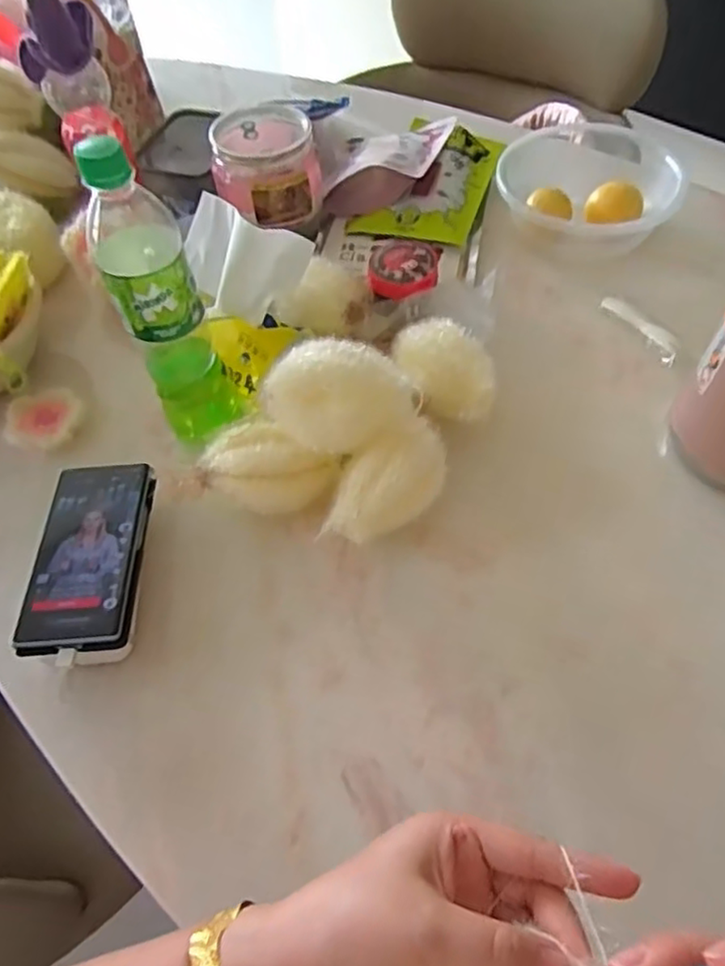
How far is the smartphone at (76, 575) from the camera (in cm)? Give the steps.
Edge pixels: (105, 466), (73, 659)
Actual span parallel to the image plane ≈ 14.7 cm
Apparent span = √((105 − 73)² + (659 − 466)²) = 196 px
Focal length ≈ 640 px
Distance from the camera = focal length × actual span ÷ apparent span = 640 × 14.7 ÷ 196 = 48.0 cm
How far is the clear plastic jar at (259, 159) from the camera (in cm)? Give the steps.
Edge pixels: (265, 104), (265, 228)
Actual span parallel to the image plane ≈ 12.9 cm
Apparent span = 228 − 104 = 124 px
Distance from the camera = focal length × actual span ÷ apparent span = 640 × 12.9 ÷ 124 = 66.6 cm
